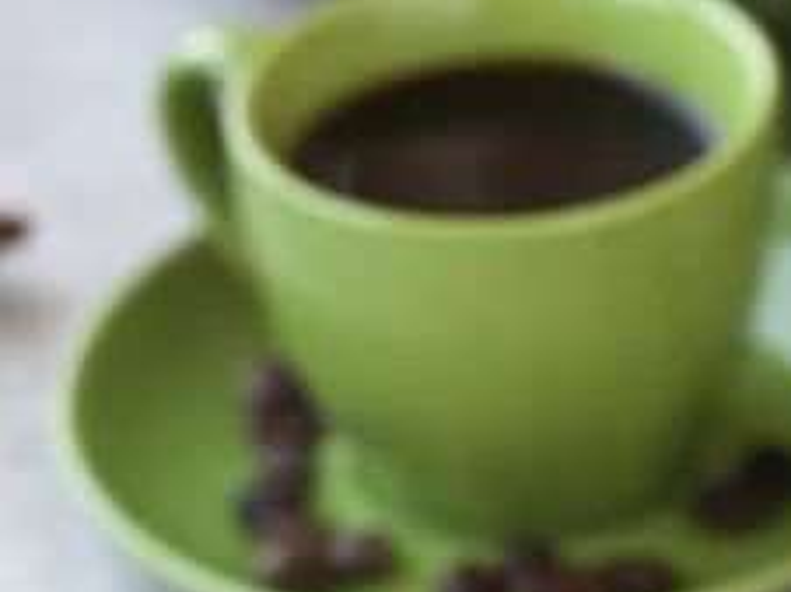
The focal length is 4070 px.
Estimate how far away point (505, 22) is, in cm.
69.9
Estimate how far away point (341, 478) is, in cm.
70.0
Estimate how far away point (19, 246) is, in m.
0.769
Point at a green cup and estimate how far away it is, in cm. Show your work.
Pixel: (498, 299)
Edges: (197, 33), (687, 439)
Size in the image = √((687 - 197)² + (439 - 33)²) = 636 px
True size ≈ 10.3 cm
Depth = focal length · true size / size in the image = 4070 · 10.3 / 636 = 65.9 cm
